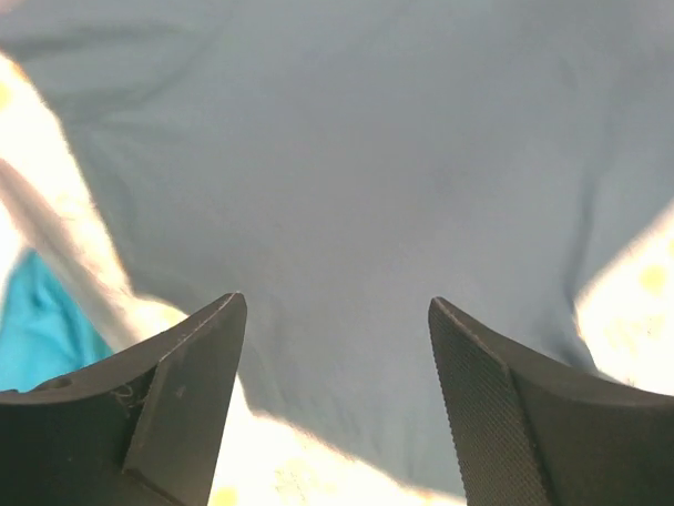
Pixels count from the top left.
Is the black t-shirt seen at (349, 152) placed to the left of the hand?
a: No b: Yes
a
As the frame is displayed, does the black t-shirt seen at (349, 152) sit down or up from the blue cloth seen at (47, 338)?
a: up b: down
a
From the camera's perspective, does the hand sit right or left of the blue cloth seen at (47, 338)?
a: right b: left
a
